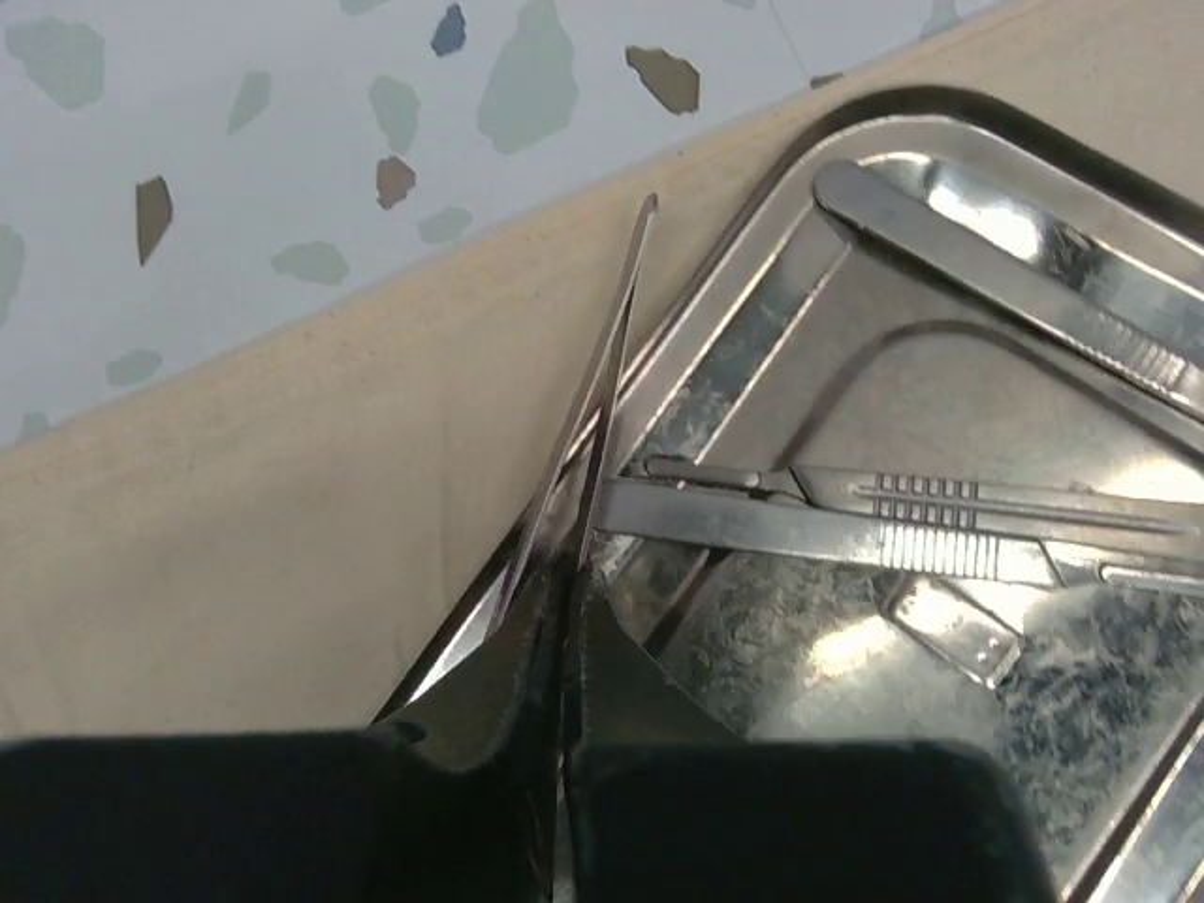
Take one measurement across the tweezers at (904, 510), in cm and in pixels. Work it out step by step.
Actual size ≈ 2.0 cm
Endpoints: (898, 568), (908, 475)
Size in pixels = √((908 − 898)² + (568 − 475)²) = 94 px
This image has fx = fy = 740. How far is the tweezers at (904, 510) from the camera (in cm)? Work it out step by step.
Depth = focal length × actual size ÷ size in pixels = 740 × 2.0 ÷ 94 = 15.7 cm
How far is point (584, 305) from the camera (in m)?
0.15
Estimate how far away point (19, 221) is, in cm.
14.8
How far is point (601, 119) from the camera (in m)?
0.15
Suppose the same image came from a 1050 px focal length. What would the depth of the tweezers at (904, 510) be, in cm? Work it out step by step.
Depth = focal length × actual size ÷ size in pixels = 1050 × 2.0 ÷ 94 = 22.3 cm
